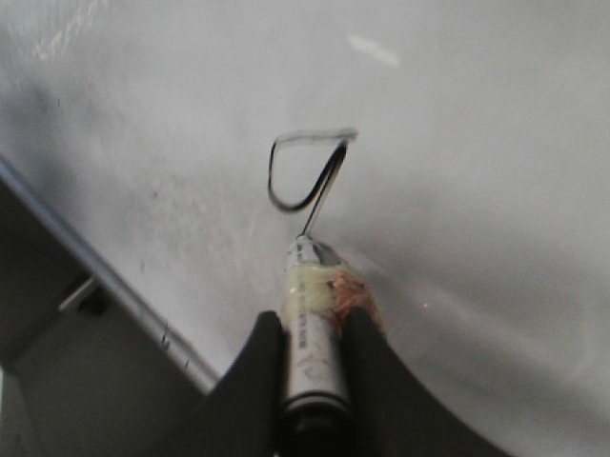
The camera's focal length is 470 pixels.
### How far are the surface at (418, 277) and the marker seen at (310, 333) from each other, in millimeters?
about 85 mm

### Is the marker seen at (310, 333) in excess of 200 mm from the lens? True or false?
false

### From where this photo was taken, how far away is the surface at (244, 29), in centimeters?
about 19.5 cm

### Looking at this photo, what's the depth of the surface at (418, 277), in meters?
about 0.173 m

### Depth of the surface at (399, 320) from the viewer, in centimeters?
about 18.2 cm

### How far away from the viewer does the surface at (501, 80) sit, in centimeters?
about 14.2 cm

